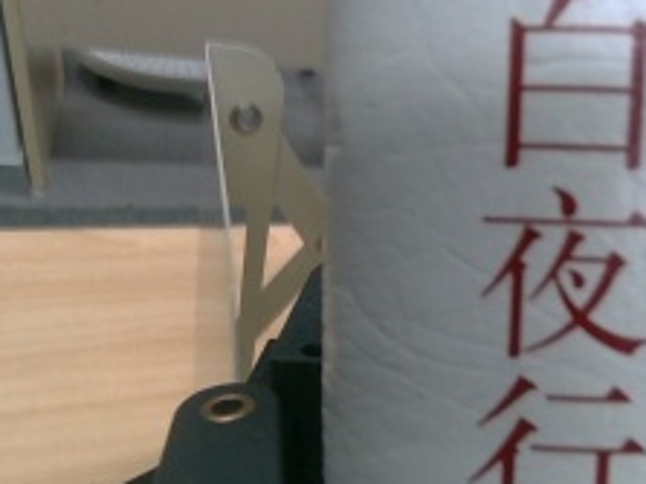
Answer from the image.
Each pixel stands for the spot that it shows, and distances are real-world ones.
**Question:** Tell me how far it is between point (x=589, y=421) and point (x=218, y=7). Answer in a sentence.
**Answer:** Measured point to point, point (x=589, y=421) and point (x=218, y=7) are 141.4 centimetres apart.

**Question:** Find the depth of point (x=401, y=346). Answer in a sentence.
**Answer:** From where the picture was taken, point (x=401, y=346) is about 6.1 centimetres away.

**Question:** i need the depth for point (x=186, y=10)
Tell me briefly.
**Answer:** Along the camera's viewing axis, point (x=186, y=10) is 135.0 centimetres out.

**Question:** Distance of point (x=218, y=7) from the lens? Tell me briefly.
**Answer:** Point (x=218, y=7) appears at a camera distance of 135.9 centimetres.

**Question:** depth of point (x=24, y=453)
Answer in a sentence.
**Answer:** From where the picture was taken, point (x=24, y=453) is about 26.6 centimetres away.

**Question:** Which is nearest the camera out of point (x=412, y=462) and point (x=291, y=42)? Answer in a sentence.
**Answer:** Of point (x=412, y=462) and point (x=291, y=42), the camera is closer to point (x=412, y=462).

